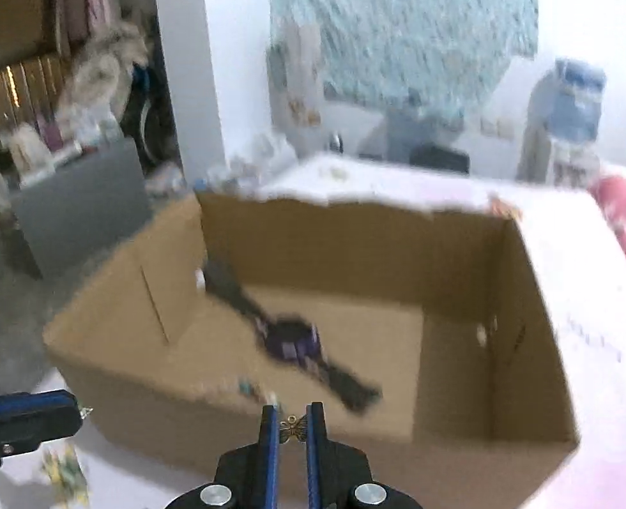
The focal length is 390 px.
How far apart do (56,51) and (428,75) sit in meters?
2.072

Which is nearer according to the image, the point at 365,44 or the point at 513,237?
the point at 513,237

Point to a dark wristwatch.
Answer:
[291,343]

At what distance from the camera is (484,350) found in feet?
0.936

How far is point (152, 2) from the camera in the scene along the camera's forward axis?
1.668m

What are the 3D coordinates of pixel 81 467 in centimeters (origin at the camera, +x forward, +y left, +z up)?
(22.2, 17.5, -15.2)

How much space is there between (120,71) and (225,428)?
192.4 centimetres

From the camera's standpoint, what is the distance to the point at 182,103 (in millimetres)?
1644

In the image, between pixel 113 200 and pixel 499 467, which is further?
pixel 113 200

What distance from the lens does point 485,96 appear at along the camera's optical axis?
1.592m

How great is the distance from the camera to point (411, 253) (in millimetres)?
306

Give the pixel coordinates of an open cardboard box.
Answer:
[480, 446]

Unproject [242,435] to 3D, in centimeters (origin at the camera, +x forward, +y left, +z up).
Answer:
(15.9, 3.2, -8.0)

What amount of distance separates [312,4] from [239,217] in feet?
5.930

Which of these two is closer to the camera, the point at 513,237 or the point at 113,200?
the point at 513,237

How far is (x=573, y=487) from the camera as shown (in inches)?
6.95

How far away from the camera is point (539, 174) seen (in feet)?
5.064

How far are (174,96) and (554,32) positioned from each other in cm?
174.1

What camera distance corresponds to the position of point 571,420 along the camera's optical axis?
120 mm
